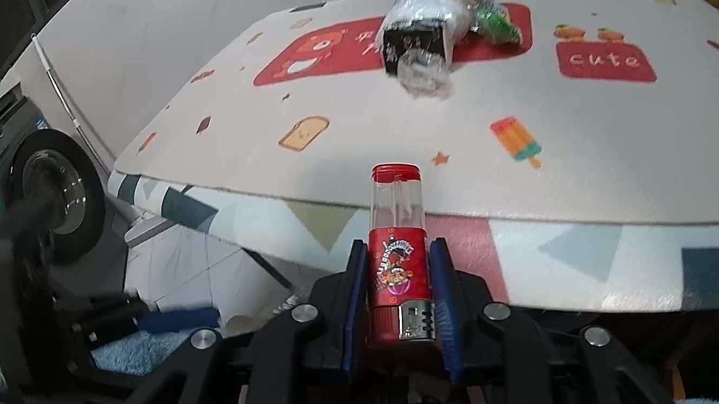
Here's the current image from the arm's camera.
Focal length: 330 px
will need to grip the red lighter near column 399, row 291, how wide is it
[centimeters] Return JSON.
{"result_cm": 2.1}
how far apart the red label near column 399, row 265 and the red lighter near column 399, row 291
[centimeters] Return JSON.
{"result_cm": 1.0}
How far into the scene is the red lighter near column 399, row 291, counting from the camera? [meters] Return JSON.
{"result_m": 0.111}
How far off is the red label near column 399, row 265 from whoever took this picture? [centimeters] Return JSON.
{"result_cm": 11.8}
